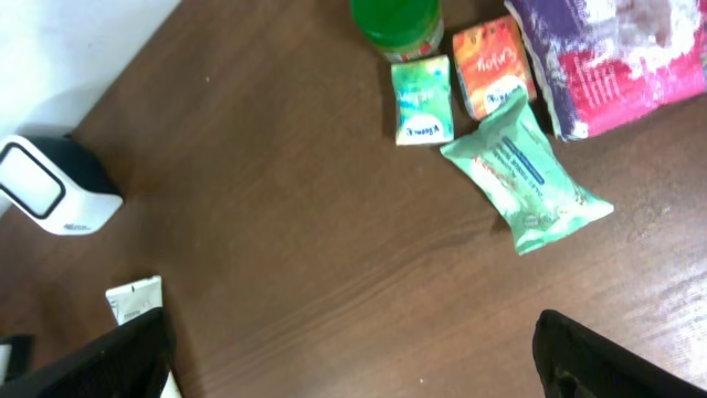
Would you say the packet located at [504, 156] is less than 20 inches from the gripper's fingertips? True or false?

true

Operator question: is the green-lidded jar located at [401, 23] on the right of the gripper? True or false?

true

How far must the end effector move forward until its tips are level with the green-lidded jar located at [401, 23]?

approximately 22.7 centimeters

